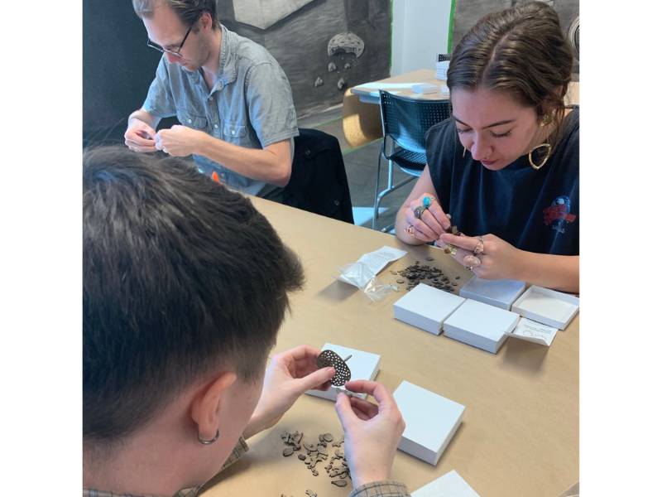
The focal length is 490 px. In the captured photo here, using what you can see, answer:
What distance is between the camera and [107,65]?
2.76 m

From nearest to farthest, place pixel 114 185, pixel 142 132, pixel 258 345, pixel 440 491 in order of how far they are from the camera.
pixel 114 185 < pixel 258 345 < pixel 440 491 < pixel 142 132

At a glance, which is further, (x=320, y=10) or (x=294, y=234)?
(x=320, y=10)

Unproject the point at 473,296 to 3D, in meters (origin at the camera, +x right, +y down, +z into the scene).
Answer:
(0.32, 0.11, 1.09)

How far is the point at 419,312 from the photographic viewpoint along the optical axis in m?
1.01

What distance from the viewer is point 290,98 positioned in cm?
176

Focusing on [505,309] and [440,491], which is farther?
[505,309]

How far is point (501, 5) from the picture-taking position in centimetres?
397

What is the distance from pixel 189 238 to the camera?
47cm

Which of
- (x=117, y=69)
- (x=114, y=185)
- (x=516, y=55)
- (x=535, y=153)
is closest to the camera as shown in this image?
(x=114, y=185)

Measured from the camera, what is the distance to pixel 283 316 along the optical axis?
2.01 ft

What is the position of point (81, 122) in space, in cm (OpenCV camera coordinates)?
(-23, -11, 44)

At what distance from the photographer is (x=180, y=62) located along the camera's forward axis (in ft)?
5.51

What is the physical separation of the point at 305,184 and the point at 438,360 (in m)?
1.09

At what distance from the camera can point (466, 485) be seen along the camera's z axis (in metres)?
0.69

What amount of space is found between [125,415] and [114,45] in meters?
2.80

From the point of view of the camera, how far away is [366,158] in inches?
175

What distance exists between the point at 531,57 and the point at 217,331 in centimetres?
92

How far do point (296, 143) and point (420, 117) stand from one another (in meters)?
0.84

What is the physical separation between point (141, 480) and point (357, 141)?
2.90m

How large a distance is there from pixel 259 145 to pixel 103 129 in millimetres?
1091

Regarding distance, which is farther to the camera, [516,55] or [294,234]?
[294,234]

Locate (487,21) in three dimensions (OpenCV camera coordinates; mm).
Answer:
(356, -516, 1104)
